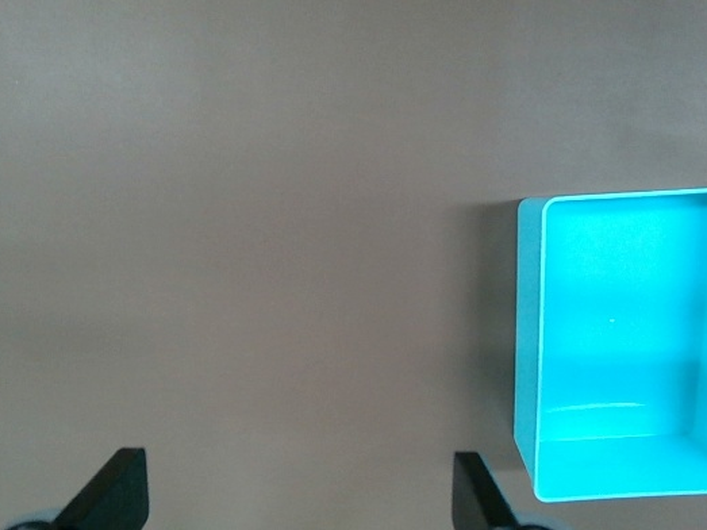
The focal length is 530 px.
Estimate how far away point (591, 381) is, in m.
0.627
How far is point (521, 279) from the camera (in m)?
0.582
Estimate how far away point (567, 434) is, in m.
0.642
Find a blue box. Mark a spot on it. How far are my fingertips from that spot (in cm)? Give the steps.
Where the fingertips would meet: pixel (305, 463), depth ≈ 16.4 cm
Blue box: pixel (641, 398), depth ≈ 63.1 cm
Ahead = object depth - fingertip depth = 63.1 - 16.4 = 46.7 cm
Right of the fingertips ≈ 37.8 cm
Down from the fingertips ≈ 9.3 cm
Total distance = √(ahead² + right² + down²) = √(46.7² + 37.8² + 9.3²) = 60.8 cm
